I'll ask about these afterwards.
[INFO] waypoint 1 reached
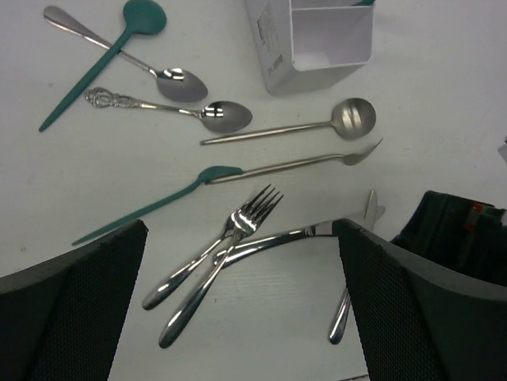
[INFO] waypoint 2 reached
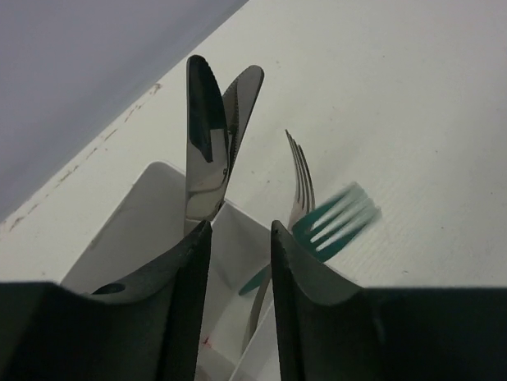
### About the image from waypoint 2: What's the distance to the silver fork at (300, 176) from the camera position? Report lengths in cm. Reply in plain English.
From where the picture was taken, the silver fork at (300, 176) is about 32.0 cm away.

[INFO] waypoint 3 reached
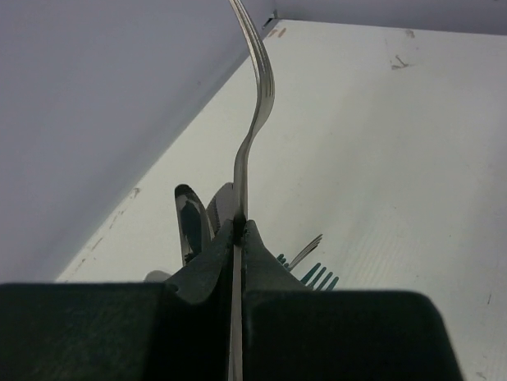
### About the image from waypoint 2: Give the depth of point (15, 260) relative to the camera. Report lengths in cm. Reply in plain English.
The distance between the lens and point (15, 260) is 34.3 cm.

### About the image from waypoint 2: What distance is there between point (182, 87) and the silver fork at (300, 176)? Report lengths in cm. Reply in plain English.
The actual distance between point (182, 87) and the silver fork at (300, 176) is close to 20.1 cm.

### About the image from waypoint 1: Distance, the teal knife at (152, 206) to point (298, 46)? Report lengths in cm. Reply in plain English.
The real-world distance between the teal knife at (152, 206) and point (298, 46) is approximately 23.3 cm.

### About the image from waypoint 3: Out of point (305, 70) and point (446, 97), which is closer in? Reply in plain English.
In the depth comparison of point (305, 70) and point (446, 97), the closer one is point (446, 97).

